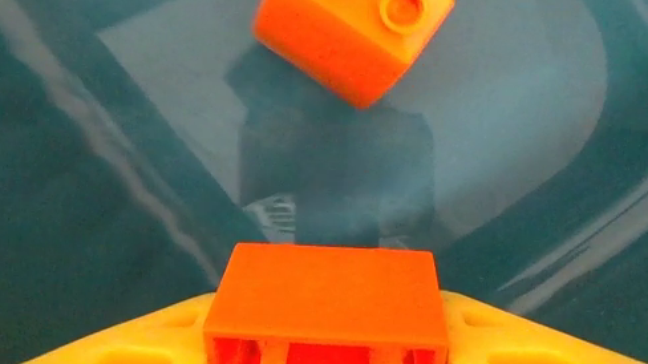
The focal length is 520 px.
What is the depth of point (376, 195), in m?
0.139
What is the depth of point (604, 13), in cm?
12.9
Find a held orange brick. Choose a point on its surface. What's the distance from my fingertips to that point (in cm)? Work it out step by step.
Where the fingertips would meet: pixel (334, 318), depth ≈ 9.3 cm
Held orange brick: pixel (327, 320), depth ≈ 7.0 cm
Forward = object depth - fingertip depth = 7.0 - 9.3 = -2.3 cm
Right of the fingertips ≈ -0.1 cm
Down from the fingertips ≈ -0.8 cm
Straight-line distance = √(forward² + right² + down²) = √((-2.3)² + (-0.1)² + (-0.8)²) = 2.4 cm
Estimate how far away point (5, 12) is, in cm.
13.1
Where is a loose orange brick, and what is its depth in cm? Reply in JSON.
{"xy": [353, 1], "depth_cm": 10.0}
